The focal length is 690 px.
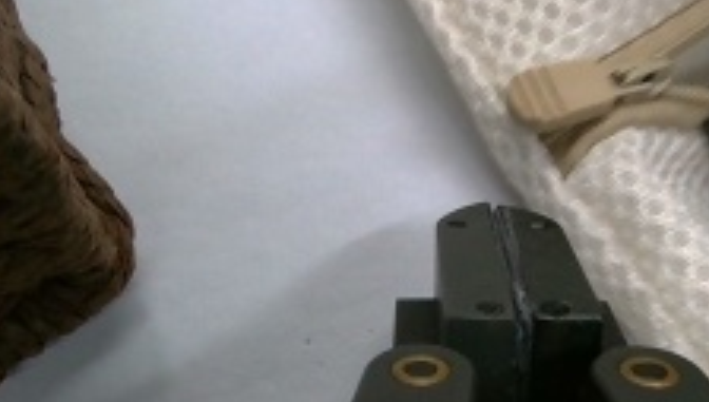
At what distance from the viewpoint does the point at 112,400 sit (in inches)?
4.06

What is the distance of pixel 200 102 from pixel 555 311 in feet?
0.267

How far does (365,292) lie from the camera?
0.113 metres

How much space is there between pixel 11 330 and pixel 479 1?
9.4 centimetres

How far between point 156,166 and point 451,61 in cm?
5.4

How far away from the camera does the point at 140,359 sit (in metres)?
0.107

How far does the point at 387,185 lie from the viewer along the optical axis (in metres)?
0.124

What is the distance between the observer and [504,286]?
8.0 cm

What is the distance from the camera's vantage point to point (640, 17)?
0.418 feet

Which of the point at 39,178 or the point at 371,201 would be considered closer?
the point at 39,178

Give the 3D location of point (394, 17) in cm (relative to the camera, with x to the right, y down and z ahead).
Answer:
(0.9, -3.8, 14.4)

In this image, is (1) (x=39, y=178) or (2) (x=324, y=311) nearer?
(1) (x=39, y=178)

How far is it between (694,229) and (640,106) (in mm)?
21

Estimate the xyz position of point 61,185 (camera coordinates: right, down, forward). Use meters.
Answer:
(-0.033, -0.002, 0.082)

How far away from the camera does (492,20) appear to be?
127 millimetres

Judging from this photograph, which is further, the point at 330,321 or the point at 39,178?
the point at 330,321

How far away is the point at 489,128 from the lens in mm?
105

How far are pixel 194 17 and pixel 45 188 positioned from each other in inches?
2.82

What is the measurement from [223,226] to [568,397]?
6.6cm

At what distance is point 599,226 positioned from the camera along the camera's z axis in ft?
0.319

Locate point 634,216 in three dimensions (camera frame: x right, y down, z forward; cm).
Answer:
(4.1, 0.2, 9.6)
